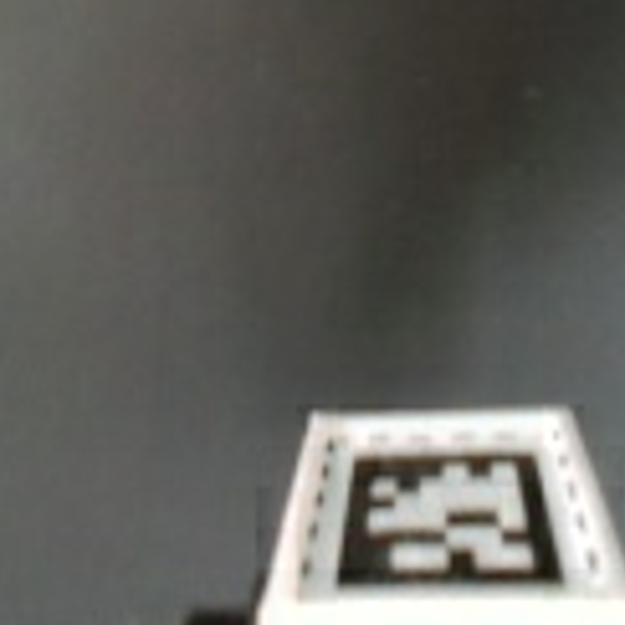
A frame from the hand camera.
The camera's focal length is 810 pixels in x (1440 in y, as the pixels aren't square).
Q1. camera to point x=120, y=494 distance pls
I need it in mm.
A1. 130 mm

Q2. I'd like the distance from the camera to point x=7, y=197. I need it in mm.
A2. 124 mm

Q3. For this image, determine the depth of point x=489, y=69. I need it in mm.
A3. 114 mm

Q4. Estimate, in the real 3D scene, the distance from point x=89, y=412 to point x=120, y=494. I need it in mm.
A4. 9 mm

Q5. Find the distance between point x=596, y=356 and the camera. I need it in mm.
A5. 119 mm

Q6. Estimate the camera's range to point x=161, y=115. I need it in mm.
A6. 120 mm

